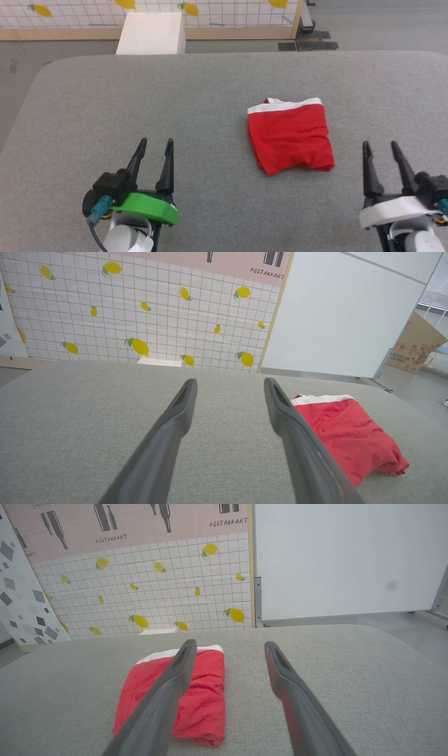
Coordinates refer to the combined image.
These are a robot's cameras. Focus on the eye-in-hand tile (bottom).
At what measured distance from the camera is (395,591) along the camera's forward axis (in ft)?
3.156

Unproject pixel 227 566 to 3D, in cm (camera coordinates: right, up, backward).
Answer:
(1.6, 30.8, -85.4)

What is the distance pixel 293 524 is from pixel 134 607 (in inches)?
37.78

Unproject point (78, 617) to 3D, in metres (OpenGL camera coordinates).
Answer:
(-0.930, 0.073, -1.073)

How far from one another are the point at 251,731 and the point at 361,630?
1.257 feet

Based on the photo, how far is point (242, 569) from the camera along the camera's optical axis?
0.853 metres

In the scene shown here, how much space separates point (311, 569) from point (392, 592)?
501 mm

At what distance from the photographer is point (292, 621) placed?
110.6 cm

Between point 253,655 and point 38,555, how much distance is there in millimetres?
1306

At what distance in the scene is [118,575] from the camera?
925 mm

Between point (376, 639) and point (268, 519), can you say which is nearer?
point (376, 639)

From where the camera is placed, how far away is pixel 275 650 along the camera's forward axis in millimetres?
96

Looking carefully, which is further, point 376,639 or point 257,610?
point 257,610

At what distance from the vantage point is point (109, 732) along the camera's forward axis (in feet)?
0.771

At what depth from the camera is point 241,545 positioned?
2.646 ft

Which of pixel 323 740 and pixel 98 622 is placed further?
pixel 98 622

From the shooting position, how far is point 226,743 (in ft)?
0.686
